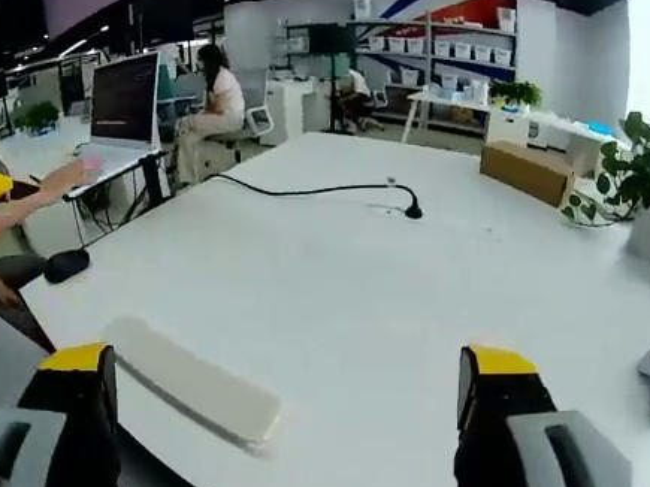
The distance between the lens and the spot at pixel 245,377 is 32 cm.
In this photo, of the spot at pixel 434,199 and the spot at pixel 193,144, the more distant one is the spot at pixel 193,144.
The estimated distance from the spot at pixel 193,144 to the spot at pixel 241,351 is 244 cm.
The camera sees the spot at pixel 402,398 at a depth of 31 cm.
